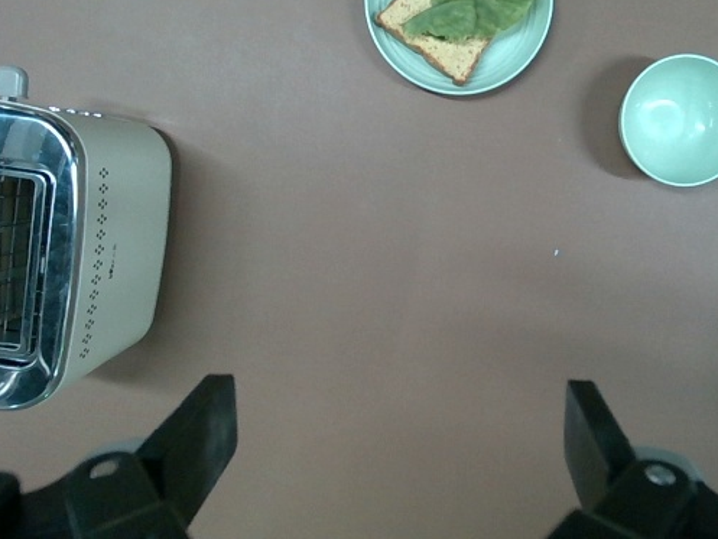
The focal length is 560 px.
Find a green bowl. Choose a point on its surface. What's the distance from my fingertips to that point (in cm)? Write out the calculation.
Where the fingertips would meet: pixel (401, 410), depth ≈ 16.4 cm
Green bowl: pixel (684, 123), depth ≈ 61.2 cm
Ahead = object depth − fingertip depth = 61.2 − 16.4 = 44.8 cm
Right of the fingertips ≈ 28.2 cm
Down from the fingertips ≈ -14.4 cm
Distance = √(ahead² + right² + down²) = √(44.8² + 28.2² + (-14.4)²) = 54.9 cm
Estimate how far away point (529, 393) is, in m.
0.641
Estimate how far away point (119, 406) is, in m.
0.633
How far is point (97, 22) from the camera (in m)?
0.607
